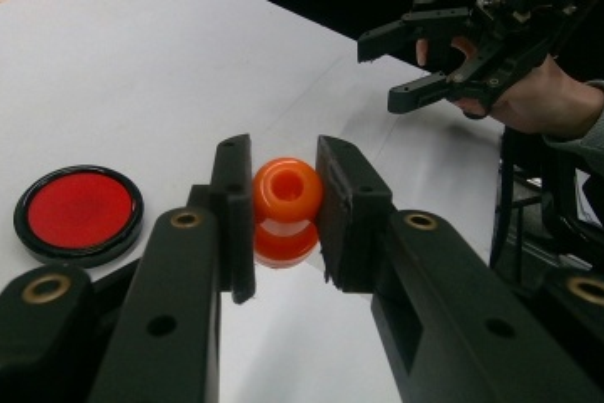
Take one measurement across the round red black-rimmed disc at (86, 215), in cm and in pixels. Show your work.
True span ≈ 6.5 cm
Edges: (16, 209), (140, 220)
Span in pixels = sqrt((140 - 16)^2 + (220 - 209)^2) = 124 px
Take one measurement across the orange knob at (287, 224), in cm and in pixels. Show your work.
True span ≈ 3.1 cm
Edges: (287, 158), (287, 266)
Span in pixels = 266 - 158 = 108 px
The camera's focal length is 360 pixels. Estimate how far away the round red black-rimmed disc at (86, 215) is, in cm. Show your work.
Distance from the camera = focal length * true span / span in pixels = 360 * 6.5 / 124 = 18.9 cm
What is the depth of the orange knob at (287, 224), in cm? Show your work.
Distance from the camera = focal length * true span / span in pixels = 360 * 3.1 / 108 = 10.3 cm
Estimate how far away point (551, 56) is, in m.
0.285
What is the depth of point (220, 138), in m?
0.293
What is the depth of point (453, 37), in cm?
30.8
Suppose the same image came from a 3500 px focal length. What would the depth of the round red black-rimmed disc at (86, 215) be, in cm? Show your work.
Distance from the camera = focal length * true span / span in pixels = 3500 * 6.5 / 124 = 183.5 cm
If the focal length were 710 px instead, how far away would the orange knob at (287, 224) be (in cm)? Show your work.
Distance from the camera = focal length * true span / span in pixels = 710 * 3.1 / 108 = 20.4 cm
